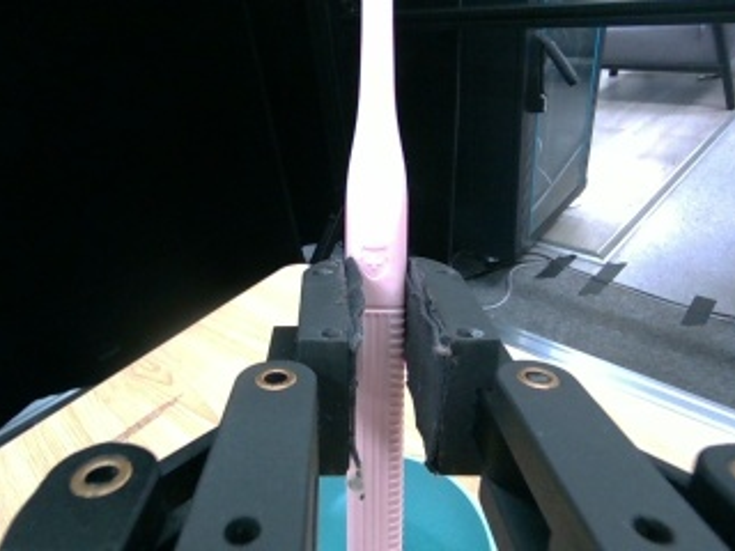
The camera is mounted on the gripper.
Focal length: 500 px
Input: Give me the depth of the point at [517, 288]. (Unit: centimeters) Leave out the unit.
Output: 154.5
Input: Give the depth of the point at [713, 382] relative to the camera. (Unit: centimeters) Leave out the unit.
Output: 118.5
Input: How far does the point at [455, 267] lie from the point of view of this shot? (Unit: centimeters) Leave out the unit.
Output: 162.7
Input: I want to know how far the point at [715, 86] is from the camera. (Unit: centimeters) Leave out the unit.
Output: 291.5
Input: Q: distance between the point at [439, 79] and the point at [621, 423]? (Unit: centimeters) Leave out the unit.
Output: 102.7
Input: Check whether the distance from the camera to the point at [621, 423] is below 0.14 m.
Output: no
